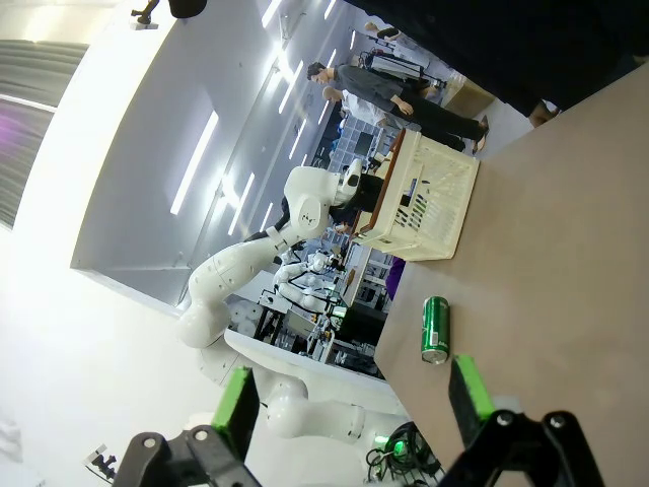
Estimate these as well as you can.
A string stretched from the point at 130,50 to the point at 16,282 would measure 4.7 feet.
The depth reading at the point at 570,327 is 1.2 feet.
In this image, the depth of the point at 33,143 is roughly 6.4 feet.
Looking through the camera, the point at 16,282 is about 4.6 feet away.
